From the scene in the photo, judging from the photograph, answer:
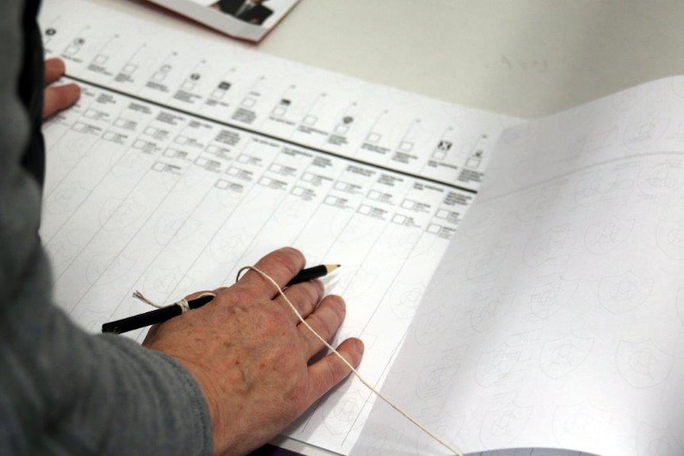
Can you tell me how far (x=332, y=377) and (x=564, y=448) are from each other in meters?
0.20

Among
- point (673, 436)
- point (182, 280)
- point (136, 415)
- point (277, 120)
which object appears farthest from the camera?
point (277, 120)

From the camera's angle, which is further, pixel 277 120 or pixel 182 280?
pixel 277 120

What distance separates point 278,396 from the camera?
577mm

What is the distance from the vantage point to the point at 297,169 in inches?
31.3

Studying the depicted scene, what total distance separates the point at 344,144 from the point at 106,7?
1.36 feet

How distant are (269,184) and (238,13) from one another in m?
0.28

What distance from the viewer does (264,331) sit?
0.61 m

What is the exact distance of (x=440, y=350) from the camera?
0.62 m

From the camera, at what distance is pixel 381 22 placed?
96cm

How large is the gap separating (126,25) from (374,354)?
0.58m

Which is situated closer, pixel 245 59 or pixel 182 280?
pixel 182 280

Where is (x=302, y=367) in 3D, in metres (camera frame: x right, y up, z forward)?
(-0.03, -0.12, 0.60)

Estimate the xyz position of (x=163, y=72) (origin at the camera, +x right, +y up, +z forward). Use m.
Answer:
(-0.22, 0.19, 0.90)

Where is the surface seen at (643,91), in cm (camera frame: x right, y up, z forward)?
(29, 13, 71)

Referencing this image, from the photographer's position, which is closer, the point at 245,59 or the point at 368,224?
the point at 368,224

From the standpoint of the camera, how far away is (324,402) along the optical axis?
62 cm

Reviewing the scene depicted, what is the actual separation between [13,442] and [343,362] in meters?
0.33

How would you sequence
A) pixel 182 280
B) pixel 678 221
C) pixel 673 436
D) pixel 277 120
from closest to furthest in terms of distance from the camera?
pixel 673 436 → pixel 678 221 → pixel 182 280 → pixel 277 120

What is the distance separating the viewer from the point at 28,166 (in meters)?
0.47

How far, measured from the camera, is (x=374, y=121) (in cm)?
84

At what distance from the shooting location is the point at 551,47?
908mm

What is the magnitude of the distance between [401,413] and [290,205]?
26cm
